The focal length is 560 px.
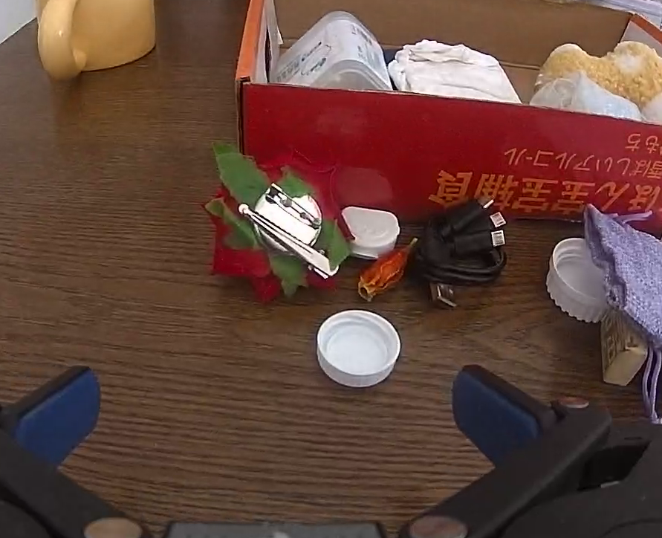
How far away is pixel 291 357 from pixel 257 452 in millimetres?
42

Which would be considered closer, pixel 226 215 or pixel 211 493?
pixel 211 493

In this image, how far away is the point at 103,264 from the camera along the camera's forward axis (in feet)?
0.753

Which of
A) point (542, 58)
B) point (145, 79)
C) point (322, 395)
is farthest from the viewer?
point (542, 58)

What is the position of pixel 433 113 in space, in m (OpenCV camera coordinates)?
(0.043, -0.063, 0.219)

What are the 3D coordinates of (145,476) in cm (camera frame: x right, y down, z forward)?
(-5.8, 6.8, 16.3)

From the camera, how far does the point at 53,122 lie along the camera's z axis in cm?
31.6

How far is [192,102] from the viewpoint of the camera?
34.4 cm

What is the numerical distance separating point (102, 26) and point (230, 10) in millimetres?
173

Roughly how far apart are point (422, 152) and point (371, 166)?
0.023 m

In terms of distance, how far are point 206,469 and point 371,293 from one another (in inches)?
3.74

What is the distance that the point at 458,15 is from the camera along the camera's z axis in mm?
404

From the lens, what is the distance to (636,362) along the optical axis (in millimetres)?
193

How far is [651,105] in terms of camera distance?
290 millimetres

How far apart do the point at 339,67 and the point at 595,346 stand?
172 millimetres

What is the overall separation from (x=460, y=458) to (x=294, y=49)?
240 millimetres

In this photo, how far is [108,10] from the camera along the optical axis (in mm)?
347

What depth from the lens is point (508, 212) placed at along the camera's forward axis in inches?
10.34

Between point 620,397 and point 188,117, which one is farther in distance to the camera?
point 188,117

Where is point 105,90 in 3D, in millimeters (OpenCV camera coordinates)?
(-157, -125, 352)

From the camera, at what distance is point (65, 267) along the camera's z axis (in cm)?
22.6

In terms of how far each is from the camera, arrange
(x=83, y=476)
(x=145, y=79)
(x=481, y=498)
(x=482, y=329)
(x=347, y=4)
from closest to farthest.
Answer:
(x=481, y=498)
(x=83, y=476)
(x=482, y=329)
(x=145, y=79)
(x=347, y=4)

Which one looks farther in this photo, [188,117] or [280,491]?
[188,117]
